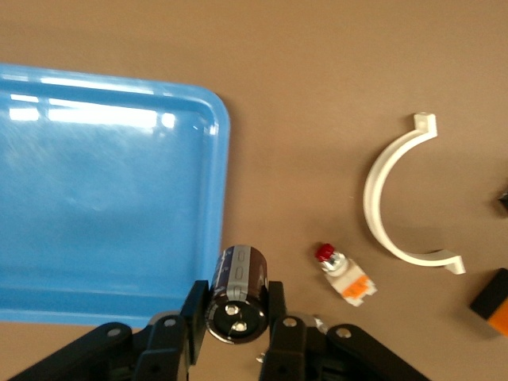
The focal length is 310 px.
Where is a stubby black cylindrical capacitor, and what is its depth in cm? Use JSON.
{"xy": [236, 313], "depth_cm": 13.5}
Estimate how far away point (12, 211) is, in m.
0.335
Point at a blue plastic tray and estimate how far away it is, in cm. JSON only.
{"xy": [113, 162], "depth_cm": 33.4}
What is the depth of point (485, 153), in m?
0.367
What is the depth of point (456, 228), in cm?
38.3
